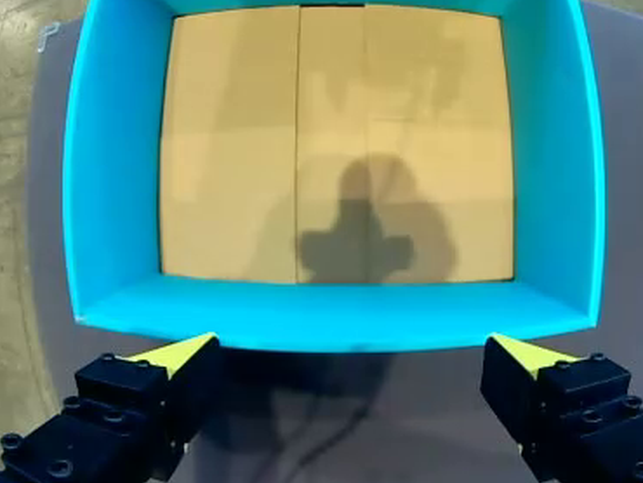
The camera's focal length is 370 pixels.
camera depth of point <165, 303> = 27 cm
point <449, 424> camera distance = 36 cm
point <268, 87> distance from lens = 33 cm
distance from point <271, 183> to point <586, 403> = 31 cm
